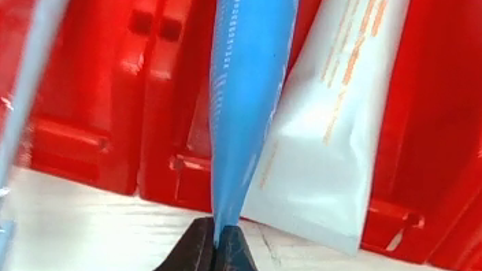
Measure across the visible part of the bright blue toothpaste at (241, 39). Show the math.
Physical span: about 2.1 cm
Endpoints: (215, 35), (288, 46)
Span in pixels = sqrt((288 - 215)^2 + (46 - 35)^2) = 74 px
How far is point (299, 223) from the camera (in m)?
0.197
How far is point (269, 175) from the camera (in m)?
0.199
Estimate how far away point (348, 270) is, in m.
0.248
